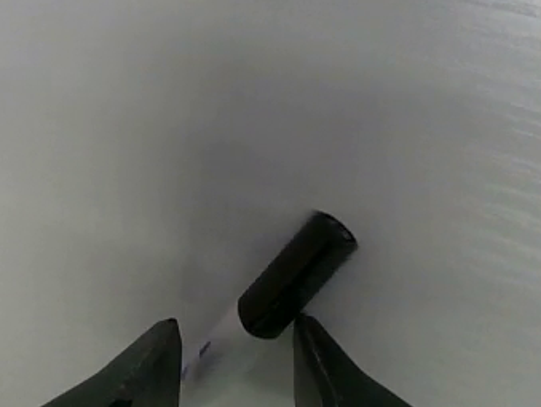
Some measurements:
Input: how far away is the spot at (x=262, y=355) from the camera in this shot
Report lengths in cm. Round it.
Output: 15 centimeters
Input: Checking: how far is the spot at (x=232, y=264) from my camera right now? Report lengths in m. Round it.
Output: 0.15 meters
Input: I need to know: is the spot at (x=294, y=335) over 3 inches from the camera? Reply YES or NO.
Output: YES
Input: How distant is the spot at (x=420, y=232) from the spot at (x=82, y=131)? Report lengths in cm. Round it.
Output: 8 centimeters
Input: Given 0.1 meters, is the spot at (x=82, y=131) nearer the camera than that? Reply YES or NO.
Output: NO
